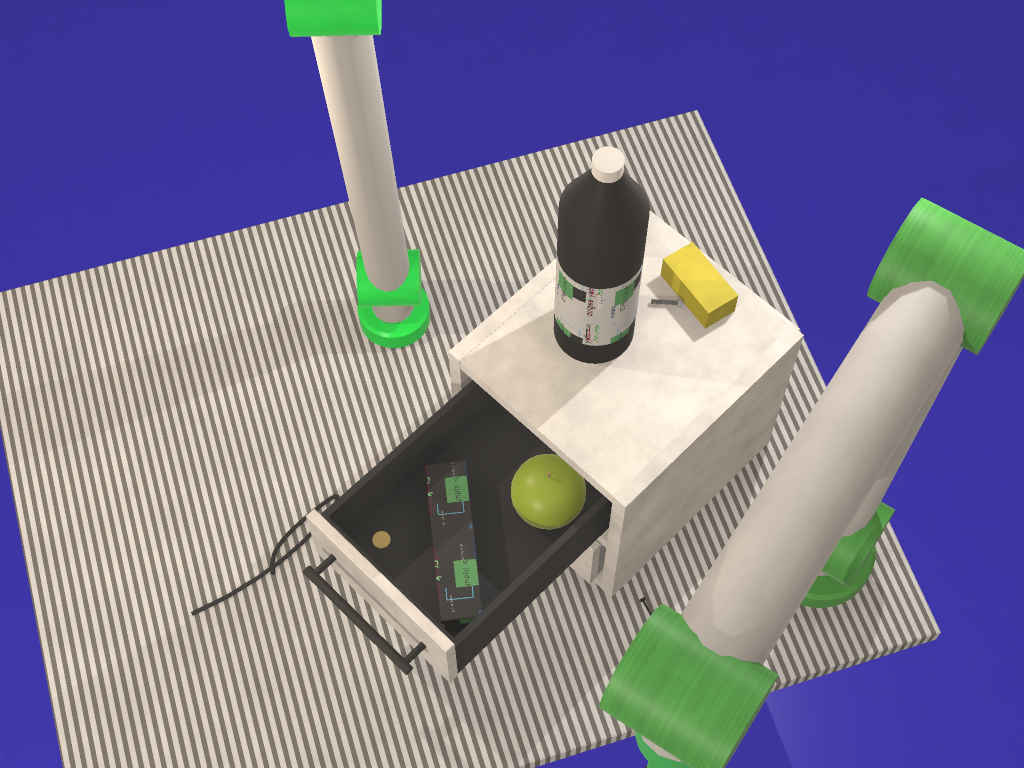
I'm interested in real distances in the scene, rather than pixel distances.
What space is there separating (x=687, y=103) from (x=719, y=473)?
4.520 ft

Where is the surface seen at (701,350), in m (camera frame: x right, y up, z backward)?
(0.206, 0.036, -1.698)

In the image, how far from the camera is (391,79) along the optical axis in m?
3.085

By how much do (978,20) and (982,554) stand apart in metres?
1.161

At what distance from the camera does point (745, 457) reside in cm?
189.8

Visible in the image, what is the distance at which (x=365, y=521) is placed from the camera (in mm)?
1738

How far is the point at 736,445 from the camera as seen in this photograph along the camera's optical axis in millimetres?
1815

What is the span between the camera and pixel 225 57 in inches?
122.50

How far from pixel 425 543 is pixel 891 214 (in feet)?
5.030

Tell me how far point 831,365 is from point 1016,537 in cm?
43.2

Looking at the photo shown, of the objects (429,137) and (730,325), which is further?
(429,137)

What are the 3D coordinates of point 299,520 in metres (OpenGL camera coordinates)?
(-0.257, -0.165, -1.892)

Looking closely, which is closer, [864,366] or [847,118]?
[864,366]

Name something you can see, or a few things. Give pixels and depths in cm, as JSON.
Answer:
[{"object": "block", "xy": [699, 285], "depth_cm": 169.7}]

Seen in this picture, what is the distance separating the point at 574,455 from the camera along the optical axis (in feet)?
5.379

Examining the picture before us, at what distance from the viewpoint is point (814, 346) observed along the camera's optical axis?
2.800 m

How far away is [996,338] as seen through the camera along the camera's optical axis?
2806 millimetres
